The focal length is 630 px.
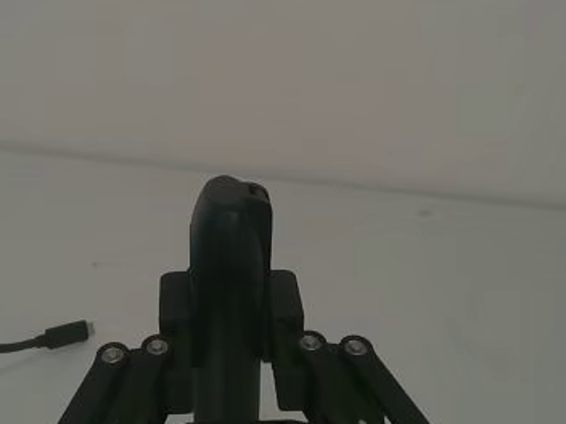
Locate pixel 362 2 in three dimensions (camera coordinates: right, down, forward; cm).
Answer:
(6.6, -17.6, 52.8)

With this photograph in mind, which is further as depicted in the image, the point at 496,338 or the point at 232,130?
the point at 232,130

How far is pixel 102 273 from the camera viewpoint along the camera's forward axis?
46.1 cm

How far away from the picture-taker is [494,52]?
0.54 meters

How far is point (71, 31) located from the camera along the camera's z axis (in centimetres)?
55.3

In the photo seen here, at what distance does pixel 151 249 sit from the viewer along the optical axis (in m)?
0.49

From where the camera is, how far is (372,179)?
0.63 m

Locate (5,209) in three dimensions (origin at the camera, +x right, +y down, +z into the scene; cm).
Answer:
(-23.4, -0.1, 51.2)

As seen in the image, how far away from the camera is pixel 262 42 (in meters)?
0.55

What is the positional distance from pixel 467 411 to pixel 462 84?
28.3cm

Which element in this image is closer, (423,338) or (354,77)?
(423,338)

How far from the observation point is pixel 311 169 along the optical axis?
24.61 inches

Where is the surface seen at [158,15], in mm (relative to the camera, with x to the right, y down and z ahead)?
(-110, -174, 539)

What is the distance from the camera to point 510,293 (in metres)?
0.49

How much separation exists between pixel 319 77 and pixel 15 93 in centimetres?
29.7

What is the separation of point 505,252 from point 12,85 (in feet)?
1.54

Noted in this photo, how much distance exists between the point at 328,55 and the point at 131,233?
0.23 m

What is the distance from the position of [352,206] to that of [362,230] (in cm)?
3.6

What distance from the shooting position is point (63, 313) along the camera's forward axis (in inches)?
16.45

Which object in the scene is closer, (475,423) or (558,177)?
(475,423)

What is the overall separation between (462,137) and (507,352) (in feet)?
0.71
